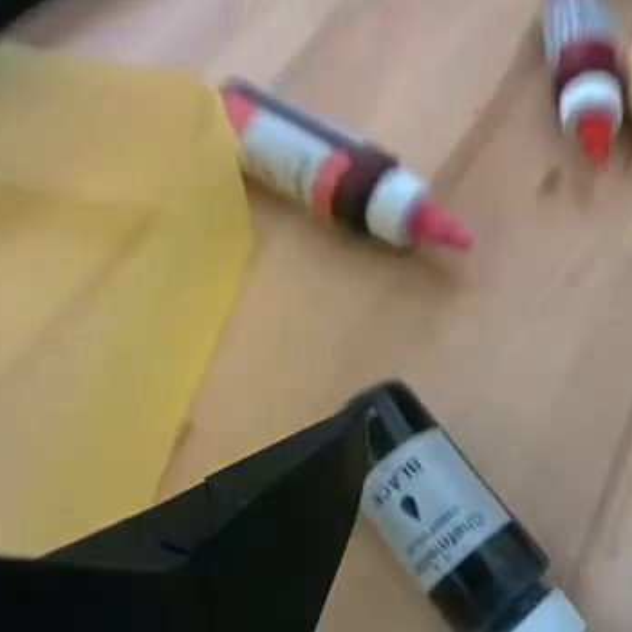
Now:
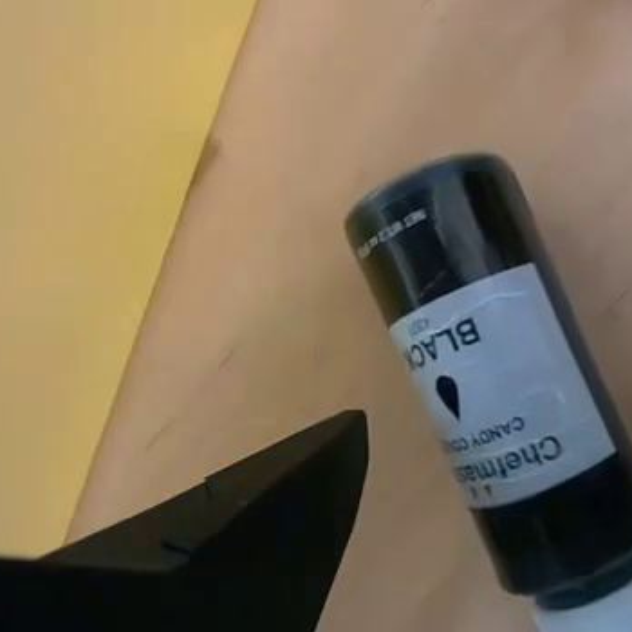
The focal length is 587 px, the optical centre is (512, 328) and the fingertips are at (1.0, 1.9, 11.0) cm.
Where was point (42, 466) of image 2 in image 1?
out of view
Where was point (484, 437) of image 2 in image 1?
[438, 523]
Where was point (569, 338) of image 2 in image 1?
[469, 465]
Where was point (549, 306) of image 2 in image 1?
[453, 446]
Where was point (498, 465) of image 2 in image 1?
[450, 538]
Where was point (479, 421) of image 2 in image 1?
[433, 515]
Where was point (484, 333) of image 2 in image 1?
[422, 463]
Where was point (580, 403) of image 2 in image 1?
[485, 496]
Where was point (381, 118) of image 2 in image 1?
[309, 388]
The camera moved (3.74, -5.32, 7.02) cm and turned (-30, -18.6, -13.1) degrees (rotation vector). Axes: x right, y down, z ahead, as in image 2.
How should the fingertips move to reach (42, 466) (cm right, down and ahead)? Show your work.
In image 1: out of view, so can't triangulate
Depth by eye ~ 14.1 cm
Right of the camera ~ -11.5 cm
Down from the camera ~ 3.4 cm
Offset = (right, down, depth) - fingertips = (-11.5, 3.4, 14.1) - (1.0, 1.9, 11.0) = (-12.5, 1.5, 3.1) cm
Between the fingers? no
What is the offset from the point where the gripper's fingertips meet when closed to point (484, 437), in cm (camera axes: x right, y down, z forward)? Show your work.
In image 1: (438, 523)
Lens distortion: small
Corrected for the turn = (438, 523) rotated by (30, 18.6, 13.1) degrees = (627, 208)
Parallax in y = 208 - 437 = -229 px
Pixels from centre = 208 - 328 = -120 px
Depth = (focal length * move down - pixels from centre * move ahead) / parallax = (587 * (-5.32) - (-120) * 7.02) / (-229) = (-3122.84 - (-842.4)) / (-229) = -2280.44 / (-229) = 10.0 cm
Right of the camera = (x - centre x) * depth / focal length = (484 - 512) * 10.0 / 587 = -0.5 cm
Down from the camera = (y - centre y) * depth / focal length = (437 - 328) * 10.0 / 587 = 1.9 cm
Offset = (right, down, depth) - fingertips = (-0.5, 1.9, 10.0) - (1.0, 1.9, 11.0) = (-1.5, 0.0, -1.0) cm
Between the fingers? yes
